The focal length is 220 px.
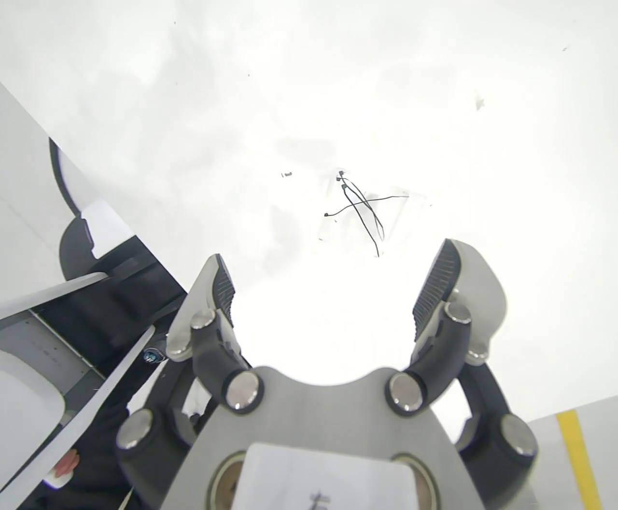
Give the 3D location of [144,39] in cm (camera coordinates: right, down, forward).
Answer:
(-18.1, -19.7, 21.2)

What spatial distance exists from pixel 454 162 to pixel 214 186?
10.83 inches

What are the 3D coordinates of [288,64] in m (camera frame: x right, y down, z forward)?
(-0.038, -0.173, 0.213)

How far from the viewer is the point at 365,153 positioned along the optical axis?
236 mm

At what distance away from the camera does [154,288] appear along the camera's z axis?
62.3 cm

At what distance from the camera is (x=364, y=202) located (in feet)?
0.827

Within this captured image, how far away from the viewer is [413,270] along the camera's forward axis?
0.909 feet

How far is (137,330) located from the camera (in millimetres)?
586

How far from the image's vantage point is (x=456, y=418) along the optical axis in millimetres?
351

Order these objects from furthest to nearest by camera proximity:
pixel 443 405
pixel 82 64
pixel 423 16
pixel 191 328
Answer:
pixel 443 405
pixel 82 64
pixel 423 16
pixel 191 328

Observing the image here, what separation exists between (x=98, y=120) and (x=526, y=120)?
455 mm

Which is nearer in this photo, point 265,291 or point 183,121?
point 183,121

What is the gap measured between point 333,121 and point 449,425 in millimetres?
493

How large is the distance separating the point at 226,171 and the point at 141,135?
3.85 inches

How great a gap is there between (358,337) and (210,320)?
275 millimetres

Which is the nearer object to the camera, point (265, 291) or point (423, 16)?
point (423, 16)

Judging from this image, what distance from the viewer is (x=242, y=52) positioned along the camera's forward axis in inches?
8.35

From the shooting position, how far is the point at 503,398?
0.229ft

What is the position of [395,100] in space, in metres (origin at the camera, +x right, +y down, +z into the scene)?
(0.069, -0.141, 0.218)

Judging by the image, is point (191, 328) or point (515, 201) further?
point (515, 201)

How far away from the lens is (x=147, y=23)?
20.8cm

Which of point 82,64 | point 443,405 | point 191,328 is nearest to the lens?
point 191,328

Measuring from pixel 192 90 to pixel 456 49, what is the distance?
265 millimetres
